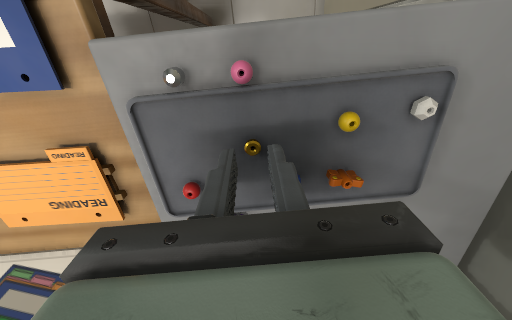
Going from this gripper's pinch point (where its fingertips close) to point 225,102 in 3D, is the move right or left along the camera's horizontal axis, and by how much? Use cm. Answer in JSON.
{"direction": "left", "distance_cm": 2.1}

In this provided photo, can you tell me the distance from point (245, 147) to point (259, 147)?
0.46 inches

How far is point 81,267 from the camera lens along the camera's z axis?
2.52 inches

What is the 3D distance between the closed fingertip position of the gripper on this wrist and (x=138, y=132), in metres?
0.094

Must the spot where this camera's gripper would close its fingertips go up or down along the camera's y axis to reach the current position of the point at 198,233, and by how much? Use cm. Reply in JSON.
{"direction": "down", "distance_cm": 2.6}

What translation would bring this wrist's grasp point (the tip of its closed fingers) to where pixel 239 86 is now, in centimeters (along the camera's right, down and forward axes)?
(-0.9, -5.3, -0.5)

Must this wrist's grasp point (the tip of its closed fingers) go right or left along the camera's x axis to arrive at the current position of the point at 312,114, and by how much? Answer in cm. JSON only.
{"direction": "right", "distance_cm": 4.8}

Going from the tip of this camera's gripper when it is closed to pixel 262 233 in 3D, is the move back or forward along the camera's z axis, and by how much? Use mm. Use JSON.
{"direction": "back", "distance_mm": 95}

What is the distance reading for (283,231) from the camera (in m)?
0.069

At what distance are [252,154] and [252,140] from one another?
12 mm

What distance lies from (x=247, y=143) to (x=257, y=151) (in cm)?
1.1

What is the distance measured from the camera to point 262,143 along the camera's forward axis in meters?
0.184

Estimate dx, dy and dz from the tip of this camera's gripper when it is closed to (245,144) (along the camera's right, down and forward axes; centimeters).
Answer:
(-0.6, -1.1, 1.5)

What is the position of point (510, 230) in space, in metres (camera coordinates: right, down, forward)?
(0.296, 0.082, 0.249)

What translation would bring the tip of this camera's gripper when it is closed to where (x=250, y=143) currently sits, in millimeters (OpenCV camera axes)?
(-2, -12, 12)

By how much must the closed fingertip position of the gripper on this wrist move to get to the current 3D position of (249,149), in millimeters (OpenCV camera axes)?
(-3, -7, 15)

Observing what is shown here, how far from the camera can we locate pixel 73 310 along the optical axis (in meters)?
0.052

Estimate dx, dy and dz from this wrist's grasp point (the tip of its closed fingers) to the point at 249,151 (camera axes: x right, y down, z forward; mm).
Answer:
(-3, -6, 16)

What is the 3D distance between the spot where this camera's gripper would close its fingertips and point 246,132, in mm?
27

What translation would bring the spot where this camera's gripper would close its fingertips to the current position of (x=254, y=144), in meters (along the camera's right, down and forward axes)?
(0.002, -0.011, 0.013)
